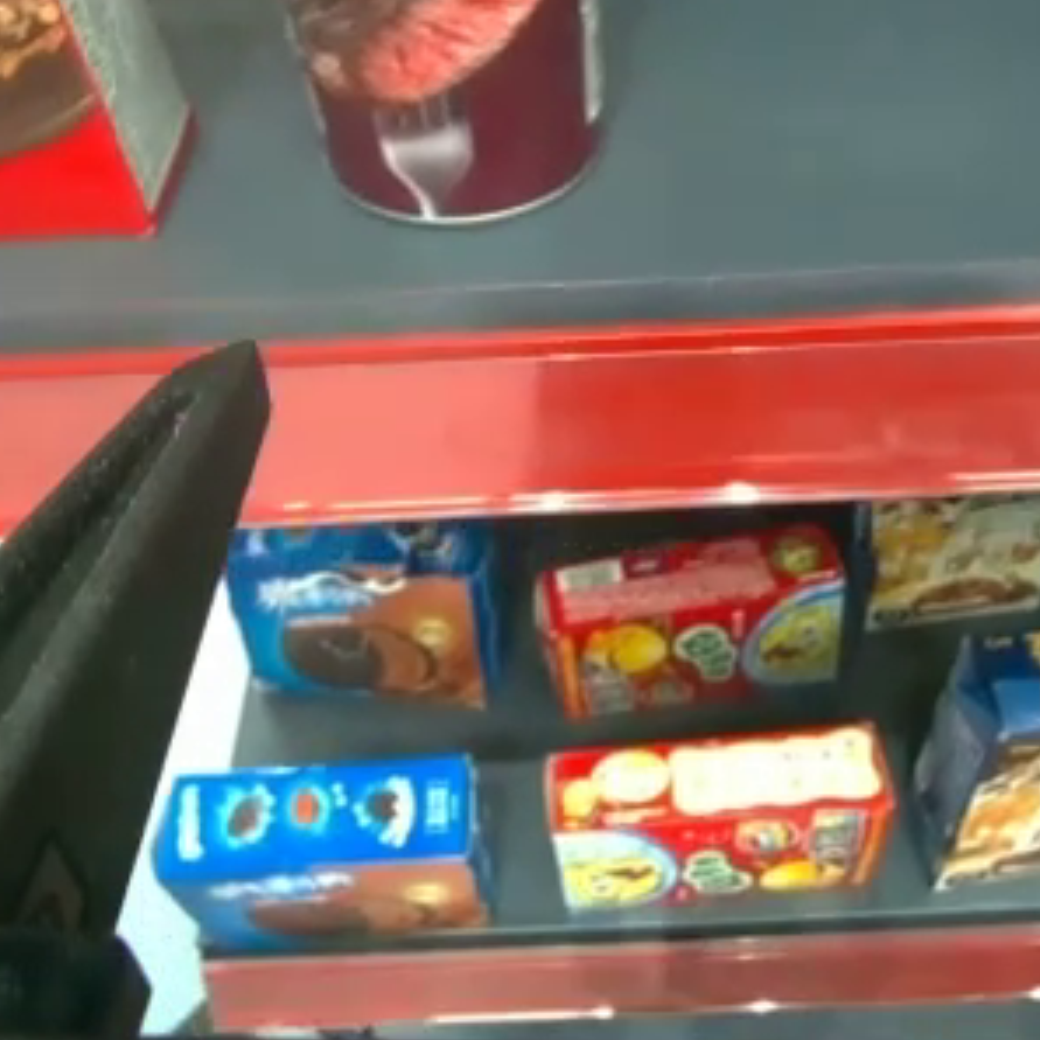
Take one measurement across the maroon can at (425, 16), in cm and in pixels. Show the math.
Real size ~ 5.8 cm
Edge pixels: (291, 21), (592, 12)
Size in pixels = sqrt((592 - 291)**2 + (21 - 12)**2) = 301 px
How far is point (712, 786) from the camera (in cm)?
46.5
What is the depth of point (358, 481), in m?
0.236
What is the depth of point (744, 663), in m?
0.551
